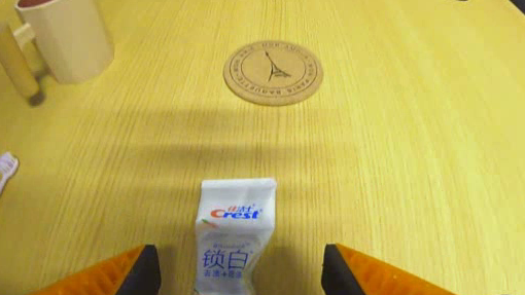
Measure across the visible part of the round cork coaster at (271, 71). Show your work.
Real span ≈ 9.3 cm
Edges: (223, 72), (321, 72)
Apparent span = 321 − 223 = 98 px
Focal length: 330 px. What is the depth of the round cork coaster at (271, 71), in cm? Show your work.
Distance = focal length × real span ÷ apparent span = 330 × 9.3 ÷ 98 = 31.3 cm
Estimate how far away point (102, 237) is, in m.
0.199
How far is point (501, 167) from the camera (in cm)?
21.2
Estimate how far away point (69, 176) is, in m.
0.237
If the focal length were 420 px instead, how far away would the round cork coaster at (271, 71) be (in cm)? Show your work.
Distance = focal length × real span ÷ apparent span = 420 × 9.3 ÷ 98 = 39.9 cm
